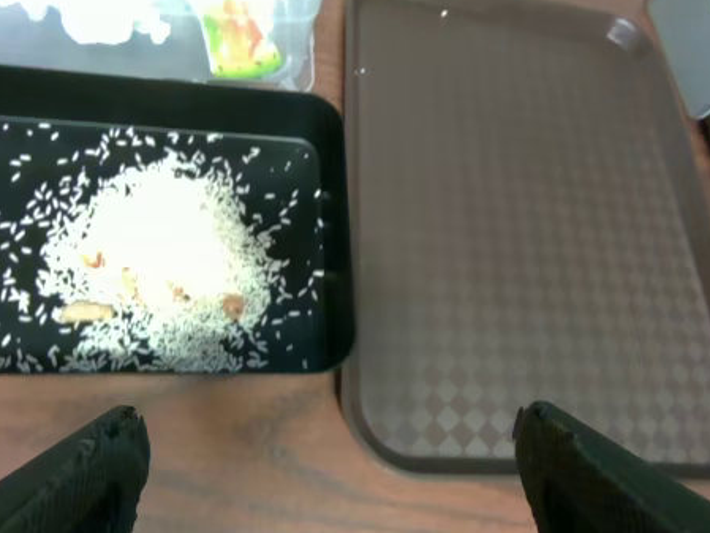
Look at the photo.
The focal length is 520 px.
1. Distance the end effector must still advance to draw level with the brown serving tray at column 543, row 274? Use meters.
0.253
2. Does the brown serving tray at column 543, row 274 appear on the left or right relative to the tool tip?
right
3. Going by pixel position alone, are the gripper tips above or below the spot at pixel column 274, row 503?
above
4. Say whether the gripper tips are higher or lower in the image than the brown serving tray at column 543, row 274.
lower
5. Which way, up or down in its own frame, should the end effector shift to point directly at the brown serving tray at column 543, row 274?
down
